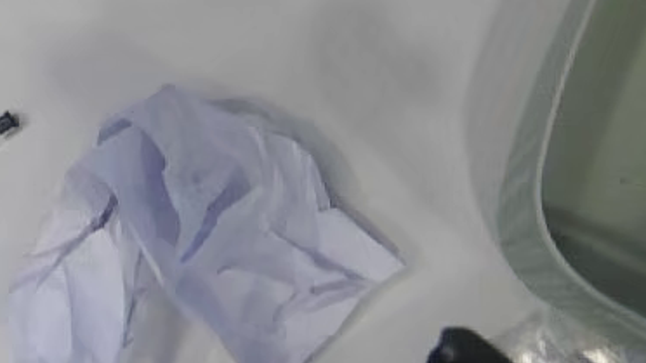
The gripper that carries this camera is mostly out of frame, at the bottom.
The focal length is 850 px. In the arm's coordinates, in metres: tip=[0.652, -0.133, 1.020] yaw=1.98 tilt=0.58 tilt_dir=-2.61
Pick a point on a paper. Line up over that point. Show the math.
Paper: at (205, 228)
Spot straight below the gripper: (232, 325)
Error right in the image ≈ -0.008 m
Error up in the image ≈ 0.035 m
Image right, in the arm's axes = (cos(yaw), sin(yaw)) = (cos(1.98), sin(1.98)) = (-0.398, 0.917)
Image up, in the arm's axes = (-sin(yaw), cos(yaw)) = (-0.917, -0.398)
Move = error right × image right + error up × image up = -0.008 × (-0.398, 0.917) + 0.035 × (-0.917, -0.398) = (-0.029, -0.021) m
Target = tip + move = (0.652, -0.133) + (-0.029, -0.021) = (0.623, -0.154) m
Distance to move = √((-0.029)² + (-0.021)²) = 0.036 m
Lined up to begin with (within 0.02 m)? 0.036 ≥ 0.02, so no
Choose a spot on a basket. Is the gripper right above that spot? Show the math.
Basket: at (619, 89)
Spot straight below the gripper: (232, 325)
Error right in the image ≈ 0.163 m
Error up in the image ≈ 0.096 m
Image right, in the arm's axes = (cos(yaw), sin(yaw)) = (cos(1.98), sin(1.98)) = (-0.398, 0.917)
Image up, in the arm's axes = (-sin(yaw), cos(yaw)) = (-0.917, -0.398)
Move = error right × image right + error up × image up = 0.163 × (-0.398, 0.917) + 0.096 × (-0.917, -0.398) = (-0.153, 0.111) m
Target = tip + move = (0.652, -0.133) + (-0.153, 0.111) = (0.499, -0.022) m
Distance to move = √((-0.153)² + 0.111²) = 0.189 m
Lined up (within 0.02 m)? 0.189 ≥ 0.02, so no
